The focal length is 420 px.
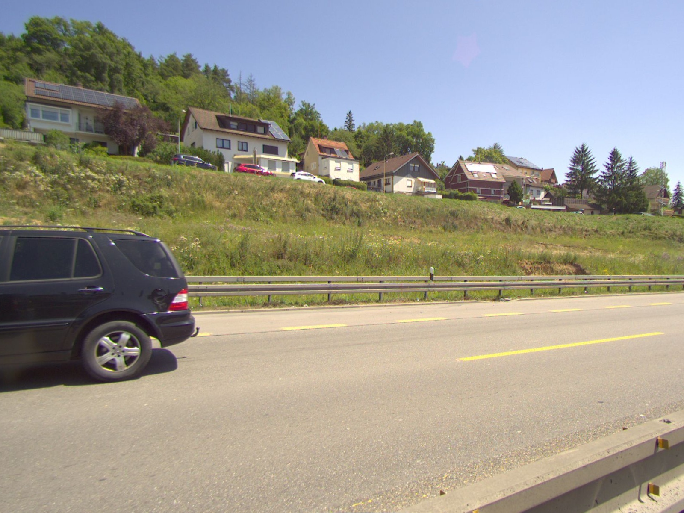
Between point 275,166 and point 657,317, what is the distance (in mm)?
55349

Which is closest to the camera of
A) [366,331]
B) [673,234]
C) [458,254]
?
[366,331]

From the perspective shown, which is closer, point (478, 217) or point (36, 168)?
point (36, 168)

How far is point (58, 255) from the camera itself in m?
2.23

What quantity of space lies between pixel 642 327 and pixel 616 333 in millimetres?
1437

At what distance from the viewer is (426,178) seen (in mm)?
77290

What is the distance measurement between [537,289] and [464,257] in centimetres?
476

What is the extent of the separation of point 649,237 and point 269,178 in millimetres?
60203

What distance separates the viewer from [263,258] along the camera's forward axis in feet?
57.1

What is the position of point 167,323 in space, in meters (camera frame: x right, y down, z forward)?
(-2.29, 0.85, 5.69)

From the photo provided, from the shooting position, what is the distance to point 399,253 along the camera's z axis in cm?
2117

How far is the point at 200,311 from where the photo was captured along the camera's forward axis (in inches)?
229

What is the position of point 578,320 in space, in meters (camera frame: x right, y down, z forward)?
(6.05, 1.57, 10.40)

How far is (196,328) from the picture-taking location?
575 centimetres

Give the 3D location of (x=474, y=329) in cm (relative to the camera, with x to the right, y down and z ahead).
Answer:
(283, 151, 882)

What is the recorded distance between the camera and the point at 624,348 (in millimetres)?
6983

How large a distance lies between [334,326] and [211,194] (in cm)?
2852

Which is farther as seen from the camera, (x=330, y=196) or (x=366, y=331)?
(x=330, y=196)

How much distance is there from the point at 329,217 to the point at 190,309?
33480 millimetres

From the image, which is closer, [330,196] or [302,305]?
[302,305]

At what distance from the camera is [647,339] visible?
25.9 ft

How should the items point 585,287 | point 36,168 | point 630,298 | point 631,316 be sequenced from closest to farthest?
point 631,316 < point 630,298 < point 585,287 < point 36,168

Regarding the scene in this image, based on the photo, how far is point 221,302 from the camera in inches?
228
